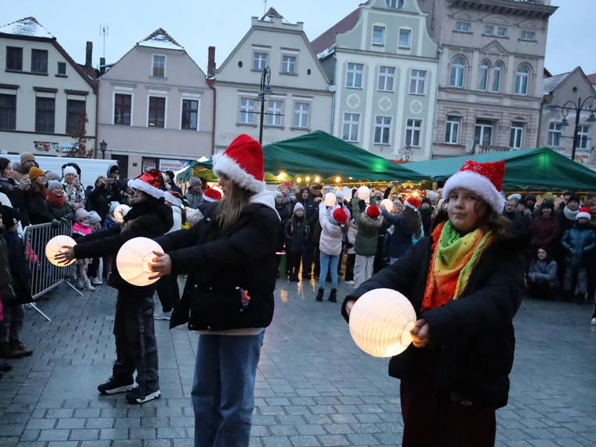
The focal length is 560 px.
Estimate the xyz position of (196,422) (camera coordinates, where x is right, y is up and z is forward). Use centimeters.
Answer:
(-66, -129, 352)

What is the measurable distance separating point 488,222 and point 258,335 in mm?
1537

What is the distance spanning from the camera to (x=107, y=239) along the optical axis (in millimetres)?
3997

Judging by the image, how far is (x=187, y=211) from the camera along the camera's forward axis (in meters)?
10.6

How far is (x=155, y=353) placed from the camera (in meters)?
5.03

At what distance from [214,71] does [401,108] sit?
12774 millimetres

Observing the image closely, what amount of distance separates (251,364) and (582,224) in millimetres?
10906

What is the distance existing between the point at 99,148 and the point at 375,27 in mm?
19738

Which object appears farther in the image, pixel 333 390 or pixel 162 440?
pixel 333 390

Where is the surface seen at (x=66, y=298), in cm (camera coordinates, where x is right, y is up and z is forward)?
(-417, -134, 969)

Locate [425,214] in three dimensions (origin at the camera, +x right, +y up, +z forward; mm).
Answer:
(3171, 204, 14197)

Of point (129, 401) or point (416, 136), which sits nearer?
point (129, 401)

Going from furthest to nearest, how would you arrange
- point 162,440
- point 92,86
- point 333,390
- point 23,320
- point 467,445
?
point 92,86 > point 23,320 > point 333,390 > point 162,440 > point 467,445

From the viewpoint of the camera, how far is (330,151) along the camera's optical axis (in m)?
12.7

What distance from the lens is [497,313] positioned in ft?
7.96

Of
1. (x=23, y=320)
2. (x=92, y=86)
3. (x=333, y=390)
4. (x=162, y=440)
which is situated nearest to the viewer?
(x=162, y=440)

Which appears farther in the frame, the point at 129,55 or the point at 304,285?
the point at 129,55

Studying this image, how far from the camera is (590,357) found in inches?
308

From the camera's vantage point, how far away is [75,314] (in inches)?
329

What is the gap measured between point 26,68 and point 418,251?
37.3m

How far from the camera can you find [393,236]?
12815 millimetres

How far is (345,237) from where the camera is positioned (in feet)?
44.9

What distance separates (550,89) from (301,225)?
3539cm
